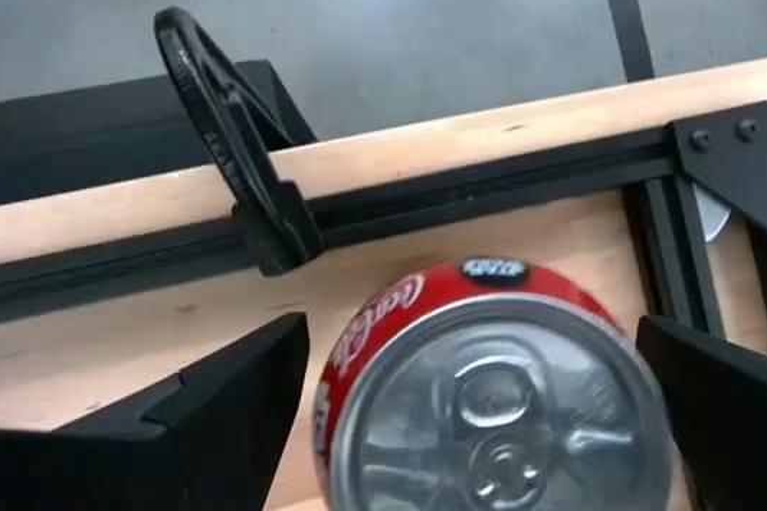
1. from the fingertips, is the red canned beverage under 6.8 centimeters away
Yes.
